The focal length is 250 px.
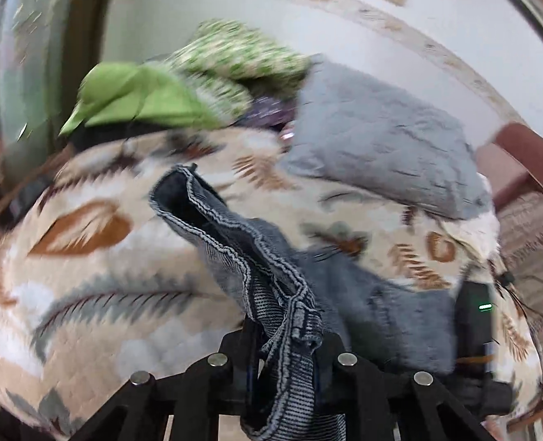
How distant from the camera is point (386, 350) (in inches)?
9.96

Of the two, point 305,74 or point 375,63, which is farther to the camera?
point 375,63

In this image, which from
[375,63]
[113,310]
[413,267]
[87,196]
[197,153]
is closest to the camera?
[113,310]

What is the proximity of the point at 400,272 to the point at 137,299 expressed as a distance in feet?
1.380

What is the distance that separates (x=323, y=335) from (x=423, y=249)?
1.702 ft

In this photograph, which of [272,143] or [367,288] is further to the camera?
[272,143]

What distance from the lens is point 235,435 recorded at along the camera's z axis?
16.7 cm

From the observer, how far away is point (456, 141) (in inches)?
24.35

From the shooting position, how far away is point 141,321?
0.219m

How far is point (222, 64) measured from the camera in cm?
52.5

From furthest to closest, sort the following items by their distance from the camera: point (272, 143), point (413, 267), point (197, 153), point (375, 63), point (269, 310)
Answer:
point (375, 63), point (272, 143), point (197, 153), point (413, 267), point (269, 310)

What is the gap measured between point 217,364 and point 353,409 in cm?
4.5

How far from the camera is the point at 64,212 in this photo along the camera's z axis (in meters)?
0.284

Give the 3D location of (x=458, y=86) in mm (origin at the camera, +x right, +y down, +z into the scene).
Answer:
(809, -626, 769)

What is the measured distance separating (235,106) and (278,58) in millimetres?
184

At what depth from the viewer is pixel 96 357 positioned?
174 millimetres

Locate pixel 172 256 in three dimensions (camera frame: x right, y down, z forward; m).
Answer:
(-0.121, 0.043, 0.291)

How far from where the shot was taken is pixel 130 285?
0.804ft

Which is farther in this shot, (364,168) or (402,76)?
(402,76)

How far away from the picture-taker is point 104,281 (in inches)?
9.33

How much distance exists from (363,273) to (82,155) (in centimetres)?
52.9

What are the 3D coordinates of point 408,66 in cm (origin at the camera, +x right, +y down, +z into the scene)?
(54.3, -64.6, 77.3)
